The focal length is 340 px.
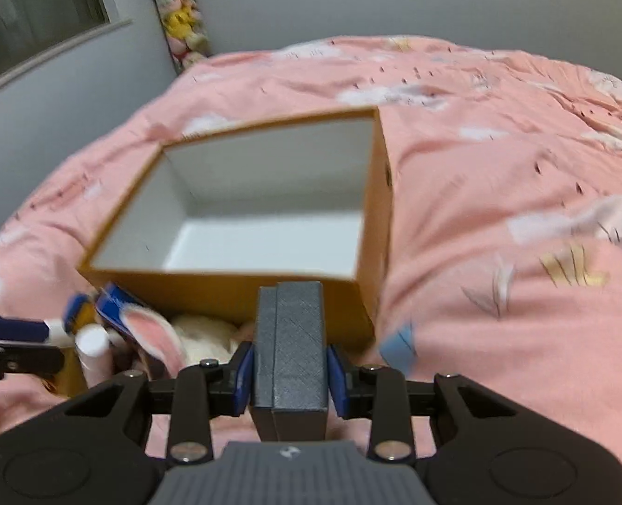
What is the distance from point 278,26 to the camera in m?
1.861

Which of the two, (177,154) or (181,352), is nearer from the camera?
(181,352)

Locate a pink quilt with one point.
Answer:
(507, 216)

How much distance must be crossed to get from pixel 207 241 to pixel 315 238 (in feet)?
0.495

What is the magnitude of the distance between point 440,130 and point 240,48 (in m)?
1.987

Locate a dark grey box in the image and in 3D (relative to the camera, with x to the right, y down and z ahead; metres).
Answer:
(293,346), at (-0.006, 0.033, 0.120)

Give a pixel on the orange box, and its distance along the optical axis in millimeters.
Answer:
(224, 288), 262 millimeters

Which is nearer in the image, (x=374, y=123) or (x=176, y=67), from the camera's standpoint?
(x=374, y=123)

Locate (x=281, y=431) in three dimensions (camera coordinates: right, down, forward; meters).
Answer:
(-0.010, 0.065, 0.114)

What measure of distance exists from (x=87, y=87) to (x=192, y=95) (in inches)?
50.01

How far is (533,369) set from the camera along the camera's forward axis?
0.137m

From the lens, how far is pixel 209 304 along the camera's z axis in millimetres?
287

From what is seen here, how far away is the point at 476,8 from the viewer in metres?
1.484

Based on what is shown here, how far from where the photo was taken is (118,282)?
0.990ft

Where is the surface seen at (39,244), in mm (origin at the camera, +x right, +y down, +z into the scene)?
(-344, -15, 345)

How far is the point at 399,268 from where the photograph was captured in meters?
0.306

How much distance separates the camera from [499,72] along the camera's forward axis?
0.795 metres

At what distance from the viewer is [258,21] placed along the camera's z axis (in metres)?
1.851

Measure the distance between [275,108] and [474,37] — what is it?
1.748 metres

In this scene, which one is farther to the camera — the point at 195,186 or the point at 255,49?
the point at 255,49
